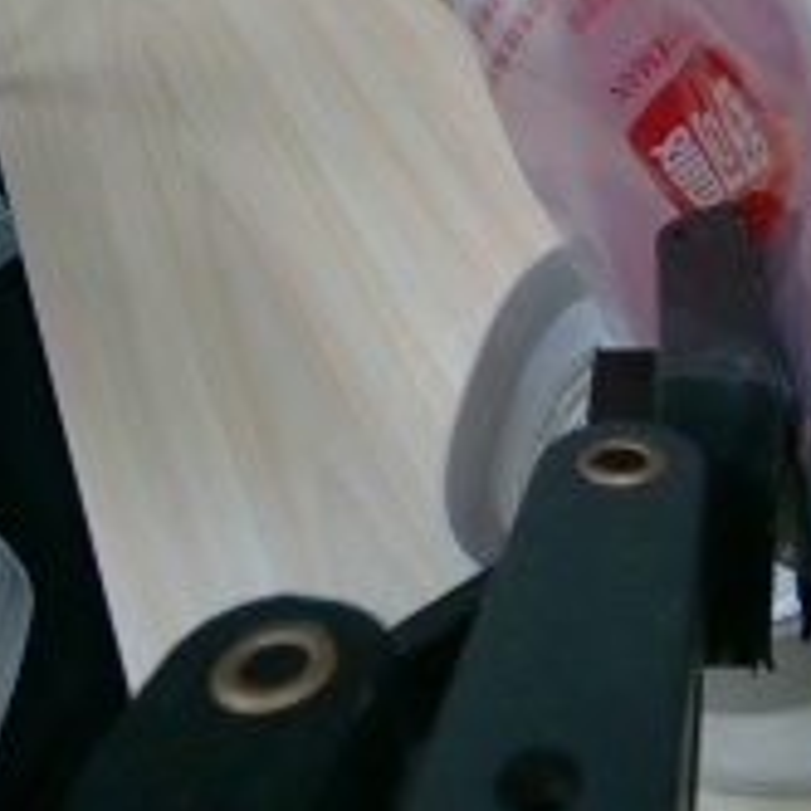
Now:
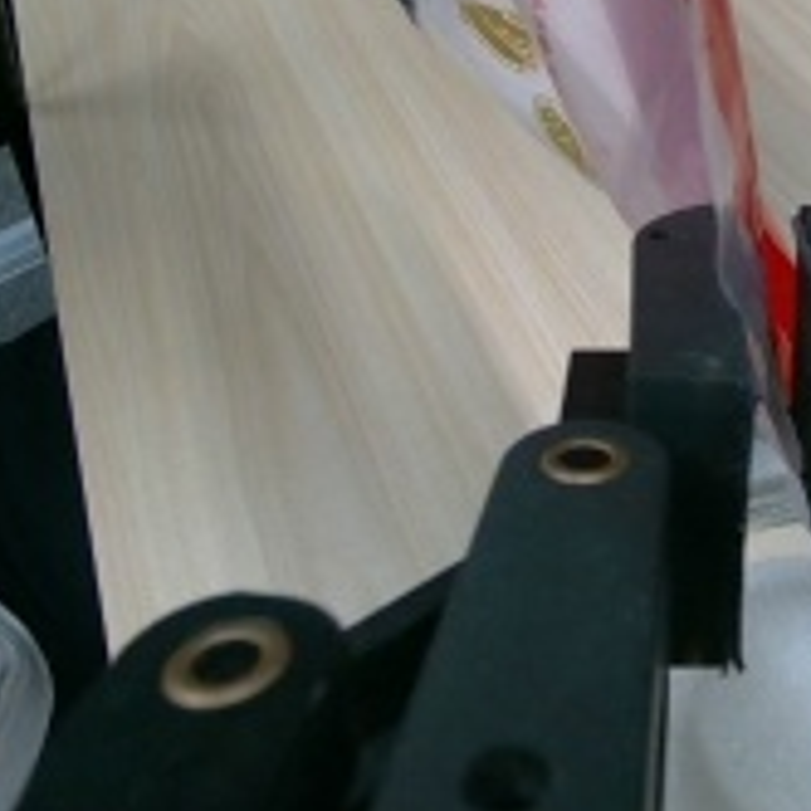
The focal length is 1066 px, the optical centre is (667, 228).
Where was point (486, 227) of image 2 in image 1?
[422, 154]
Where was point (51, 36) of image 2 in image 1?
out of view
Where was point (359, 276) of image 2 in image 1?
[305, 202]
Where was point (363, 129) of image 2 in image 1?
[304, 71]
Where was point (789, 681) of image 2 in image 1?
hidden
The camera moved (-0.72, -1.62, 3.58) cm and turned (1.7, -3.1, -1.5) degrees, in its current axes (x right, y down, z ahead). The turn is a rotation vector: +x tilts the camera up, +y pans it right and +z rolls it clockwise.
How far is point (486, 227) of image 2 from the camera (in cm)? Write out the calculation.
Match in image 1: (422, 154)
Lens distortion: small
With the camera's turn undone = (422, 154) rotated by (-1.7, 3.1, 1.5) degrees = (484, 181)
Parallax in y = 181 - 227 = -46 px
Pixels from centre = 181 - 228 = -47 px
Depth = (focal length * move down - pixels from centre * move ahead) / parallax = (1066 * (-1.62) - (-47) * 3.58) / (-46) = (-1726.92 - (-168.26)) / (-46) = -1558.66 / (-46) = 33.9 cm
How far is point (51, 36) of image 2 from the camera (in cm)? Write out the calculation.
Match in image 1: out of view, so can't triangulate
Depth ~ 48.4 cm
